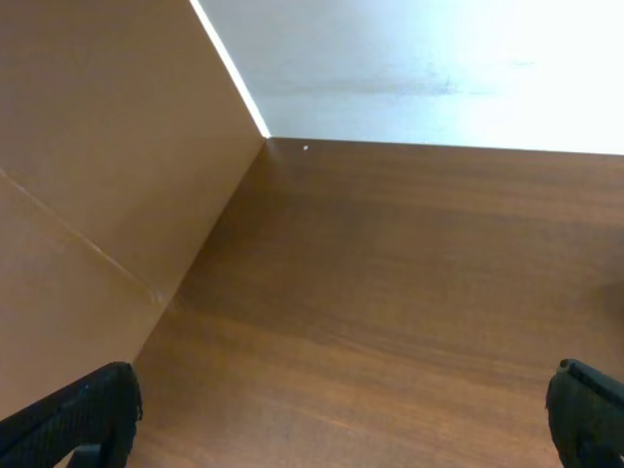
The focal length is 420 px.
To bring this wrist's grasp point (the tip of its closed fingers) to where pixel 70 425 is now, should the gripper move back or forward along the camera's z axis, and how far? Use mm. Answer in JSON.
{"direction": "back", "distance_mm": 18}

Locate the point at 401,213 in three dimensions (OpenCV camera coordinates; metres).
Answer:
(0.154, -0.035, 0.715)

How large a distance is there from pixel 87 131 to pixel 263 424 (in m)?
0.47

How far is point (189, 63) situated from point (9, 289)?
44.6 centimetres

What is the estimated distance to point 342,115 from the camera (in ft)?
2.70

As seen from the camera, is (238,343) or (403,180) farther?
(403,180)

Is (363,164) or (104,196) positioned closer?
(104,196)

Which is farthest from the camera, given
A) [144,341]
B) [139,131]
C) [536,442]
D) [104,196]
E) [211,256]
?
[211,256]

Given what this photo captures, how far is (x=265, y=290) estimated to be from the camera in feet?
2.33

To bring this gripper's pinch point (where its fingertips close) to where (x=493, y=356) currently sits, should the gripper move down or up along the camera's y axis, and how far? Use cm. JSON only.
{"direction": "down", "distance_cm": 12.7}

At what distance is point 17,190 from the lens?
0.54 m

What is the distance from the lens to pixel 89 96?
1.982ft

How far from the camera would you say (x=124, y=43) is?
643 mm

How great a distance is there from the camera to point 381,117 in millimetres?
788

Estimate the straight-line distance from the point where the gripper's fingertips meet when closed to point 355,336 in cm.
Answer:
53.0

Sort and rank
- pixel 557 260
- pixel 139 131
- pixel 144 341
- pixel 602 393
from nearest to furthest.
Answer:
pixel 602 393
pixel 557 260
pixel 139 131
pixel 144 341

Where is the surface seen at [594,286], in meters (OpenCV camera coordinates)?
(0.385, 0.072, 0.537)

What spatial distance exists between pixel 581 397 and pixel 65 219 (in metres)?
0.64

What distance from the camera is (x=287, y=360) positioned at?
622 mm

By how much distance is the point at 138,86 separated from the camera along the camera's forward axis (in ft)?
2.19

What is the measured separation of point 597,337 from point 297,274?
0.44 m

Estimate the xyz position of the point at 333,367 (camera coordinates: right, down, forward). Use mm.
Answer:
(31, 188, 594)

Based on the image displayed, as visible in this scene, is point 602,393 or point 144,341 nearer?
point 602,393

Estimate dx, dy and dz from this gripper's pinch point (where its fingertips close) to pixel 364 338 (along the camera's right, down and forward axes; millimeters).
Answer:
(68, 117, 509)

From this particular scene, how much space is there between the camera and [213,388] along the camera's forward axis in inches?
24.99

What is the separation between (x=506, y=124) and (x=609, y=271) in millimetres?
291

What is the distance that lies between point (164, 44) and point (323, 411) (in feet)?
2.02
